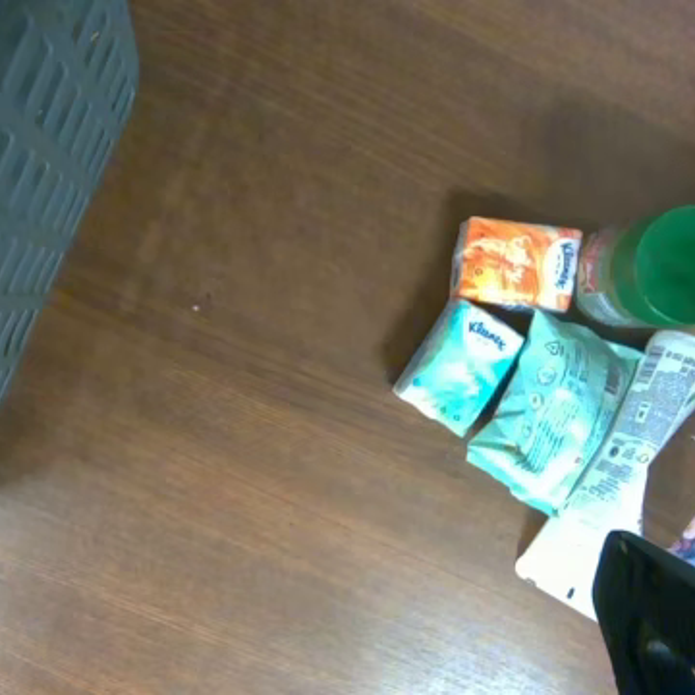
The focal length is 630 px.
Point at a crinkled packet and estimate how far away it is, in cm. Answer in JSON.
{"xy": [464, 360], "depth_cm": 39.0}
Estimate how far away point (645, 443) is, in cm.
37.8
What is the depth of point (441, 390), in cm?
39.2
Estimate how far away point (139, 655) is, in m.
0.425
